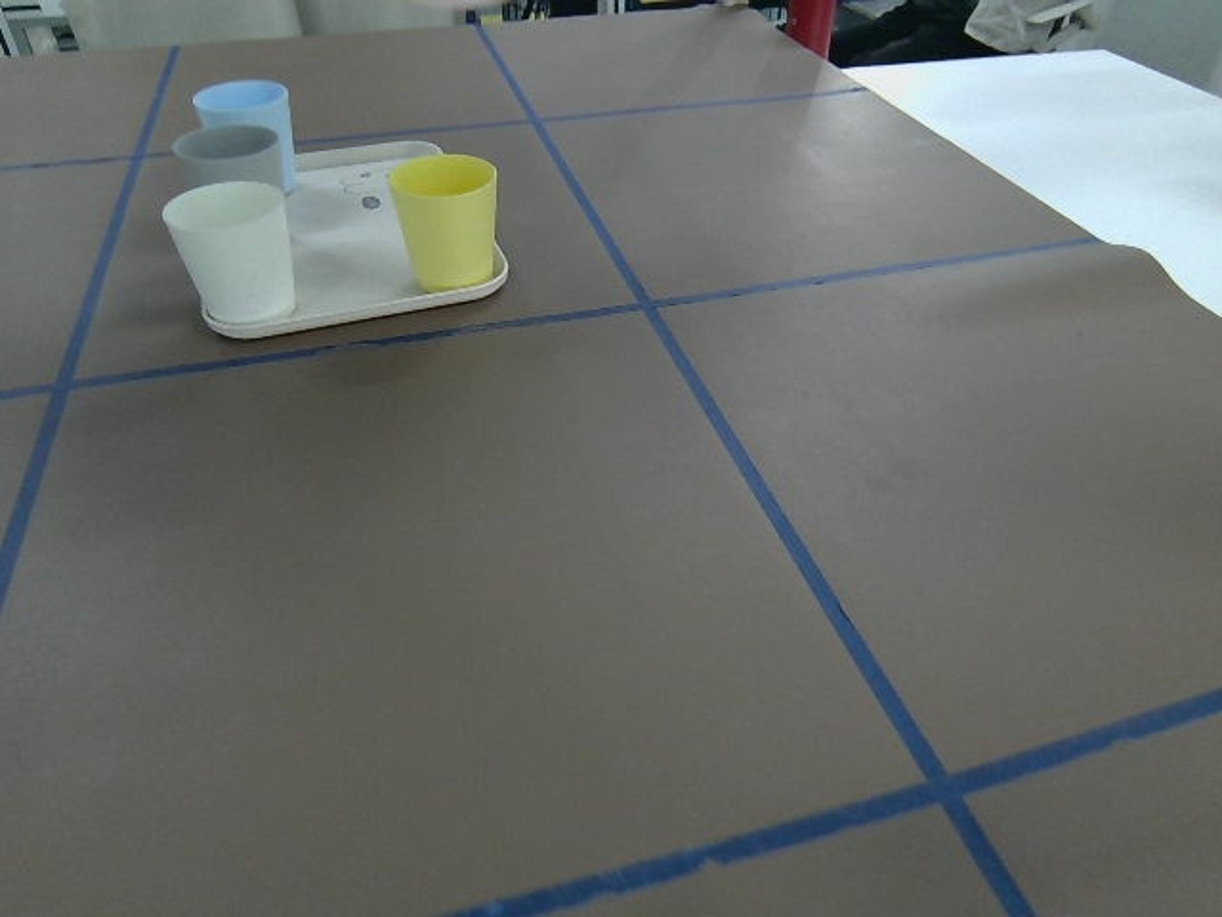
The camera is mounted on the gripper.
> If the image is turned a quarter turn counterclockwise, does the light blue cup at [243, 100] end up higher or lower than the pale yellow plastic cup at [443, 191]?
Lower
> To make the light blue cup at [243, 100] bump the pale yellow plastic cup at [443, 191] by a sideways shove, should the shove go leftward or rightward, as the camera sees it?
Rightward
